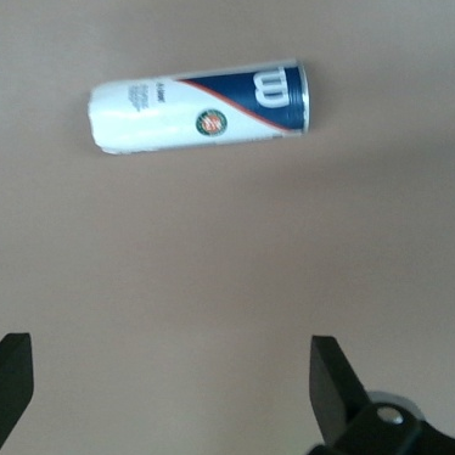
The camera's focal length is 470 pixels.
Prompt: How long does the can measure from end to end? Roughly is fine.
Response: 8 in

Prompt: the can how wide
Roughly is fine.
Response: 3 in

